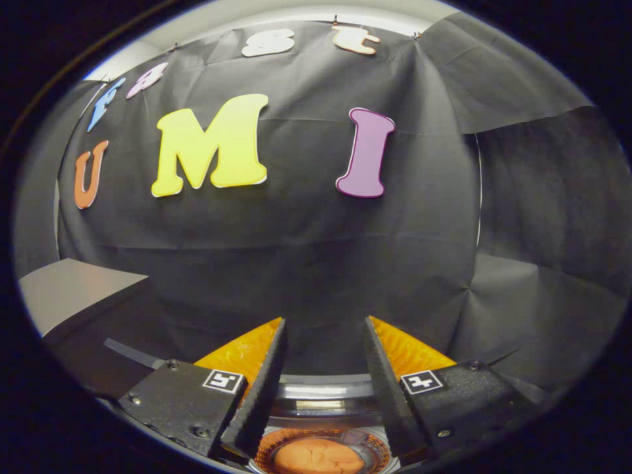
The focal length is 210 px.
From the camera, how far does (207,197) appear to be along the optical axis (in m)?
0.51

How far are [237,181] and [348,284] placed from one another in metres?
0.44

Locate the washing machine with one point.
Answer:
(324, 388)

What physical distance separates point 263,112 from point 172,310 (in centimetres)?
77.2

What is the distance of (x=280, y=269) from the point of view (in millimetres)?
570

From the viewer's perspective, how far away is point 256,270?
56.5cm

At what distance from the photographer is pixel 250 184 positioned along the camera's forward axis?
509 mm

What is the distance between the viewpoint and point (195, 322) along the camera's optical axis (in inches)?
23.17

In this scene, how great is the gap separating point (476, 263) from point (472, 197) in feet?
0.74

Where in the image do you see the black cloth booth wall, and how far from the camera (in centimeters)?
(311, 250), 56.5 centimeters

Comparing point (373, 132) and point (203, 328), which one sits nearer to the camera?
point (373, 132)

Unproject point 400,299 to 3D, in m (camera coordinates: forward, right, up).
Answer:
(0.583, 0.255, -0.220)

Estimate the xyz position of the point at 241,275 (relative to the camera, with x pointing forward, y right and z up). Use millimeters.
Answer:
(564, -212, -123)

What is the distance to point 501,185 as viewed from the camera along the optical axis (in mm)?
391

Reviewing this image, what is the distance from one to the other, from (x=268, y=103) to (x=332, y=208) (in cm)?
38.7

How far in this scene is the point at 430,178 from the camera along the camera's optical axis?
50.7cm

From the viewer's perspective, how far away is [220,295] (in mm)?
572

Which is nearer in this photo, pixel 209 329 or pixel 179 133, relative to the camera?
pixel 179 133
